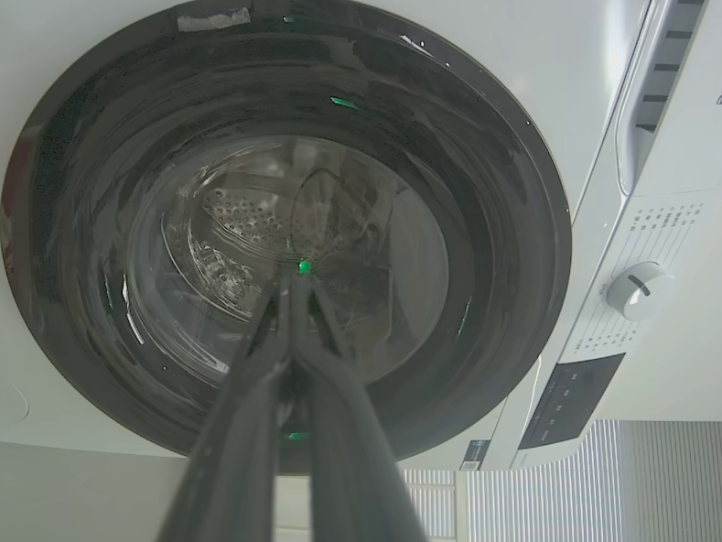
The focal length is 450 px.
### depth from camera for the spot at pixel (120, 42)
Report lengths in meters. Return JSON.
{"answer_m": 0.285}

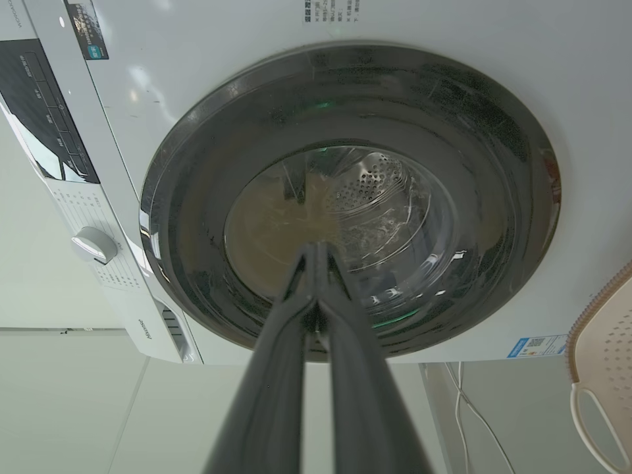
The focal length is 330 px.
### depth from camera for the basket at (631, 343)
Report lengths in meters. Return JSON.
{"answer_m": 0.452}

